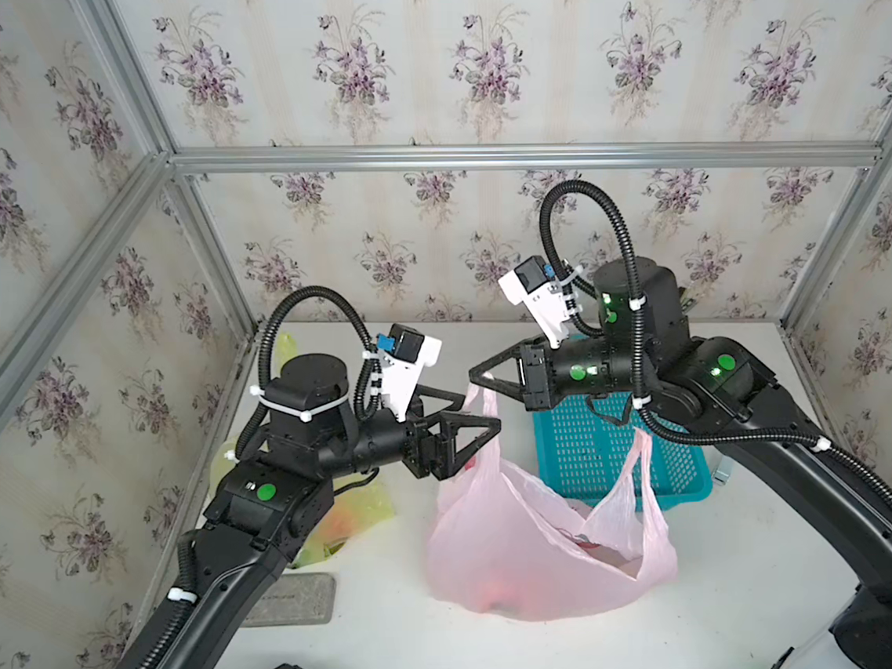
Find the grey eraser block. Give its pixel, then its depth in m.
(304, 598), 0.820 m
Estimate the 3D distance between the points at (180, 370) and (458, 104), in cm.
66.1
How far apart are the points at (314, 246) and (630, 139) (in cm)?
61.4
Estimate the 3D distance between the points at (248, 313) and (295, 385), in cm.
82.3
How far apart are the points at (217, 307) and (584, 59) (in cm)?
82.5
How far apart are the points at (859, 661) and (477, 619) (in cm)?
49.7
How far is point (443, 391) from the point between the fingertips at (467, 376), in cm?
5.1
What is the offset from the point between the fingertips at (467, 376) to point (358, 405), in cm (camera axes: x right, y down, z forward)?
-9.8, 2.8, -7.6
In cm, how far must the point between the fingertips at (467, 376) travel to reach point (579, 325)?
13.3
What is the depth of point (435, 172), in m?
1.017
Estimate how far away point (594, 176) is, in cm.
104.1
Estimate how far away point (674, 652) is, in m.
0.822
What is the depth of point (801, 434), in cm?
45.8
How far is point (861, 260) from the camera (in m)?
1.053
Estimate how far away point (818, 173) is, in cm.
101.8
